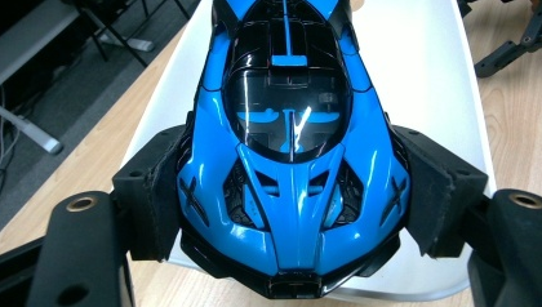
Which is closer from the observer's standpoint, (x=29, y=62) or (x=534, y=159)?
(x=534, y=159)

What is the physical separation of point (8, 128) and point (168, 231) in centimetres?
211.0

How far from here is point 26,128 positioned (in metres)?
1.511

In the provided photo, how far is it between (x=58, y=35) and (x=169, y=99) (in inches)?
82.49

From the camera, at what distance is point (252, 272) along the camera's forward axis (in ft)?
0.242

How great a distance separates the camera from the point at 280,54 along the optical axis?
0.296ft

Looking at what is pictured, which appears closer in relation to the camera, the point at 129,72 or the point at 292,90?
the point at 292,90

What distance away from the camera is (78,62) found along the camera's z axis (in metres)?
1.832

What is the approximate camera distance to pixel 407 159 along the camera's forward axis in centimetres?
8.7

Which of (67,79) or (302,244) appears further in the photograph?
(67,79)

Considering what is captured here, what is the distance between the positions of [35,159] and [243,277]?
184.2 cm

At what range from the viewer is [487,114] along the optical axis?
11.11 inches

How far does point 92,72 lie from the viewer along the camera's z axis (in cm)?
173.1

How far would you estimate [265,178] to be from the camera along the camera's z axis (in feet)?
0.260

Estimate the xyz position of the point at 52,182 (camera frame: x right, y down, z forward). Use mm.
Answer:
(-303, 40, 385)

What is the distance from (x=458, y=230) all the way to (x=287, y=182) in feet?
0.156

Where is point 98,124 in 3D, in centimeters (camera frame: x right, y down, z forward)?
(-26.3, -4.4, 42.4)

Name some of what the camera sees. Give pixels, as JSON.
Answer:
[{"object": "white bin", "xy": [423, 76]}]
